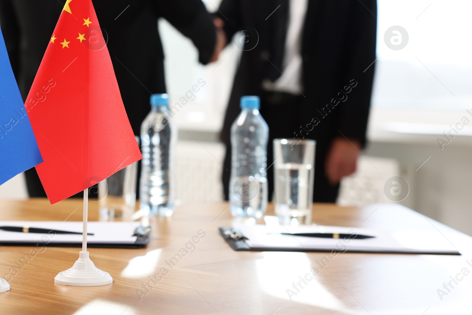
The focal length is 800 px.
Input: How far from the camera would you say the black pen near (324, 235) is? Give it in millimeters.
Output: 1053 mm.
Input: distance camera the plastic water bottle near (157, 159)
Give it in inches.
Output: 53.2 in.
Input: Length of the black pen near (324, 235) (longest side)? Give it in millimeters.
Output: 138 mm.
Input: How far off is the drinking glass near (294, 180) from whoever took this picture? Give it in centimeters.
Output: 117.3 cm.
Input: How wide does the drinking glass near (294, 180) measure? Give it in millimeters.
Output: 57 mm.
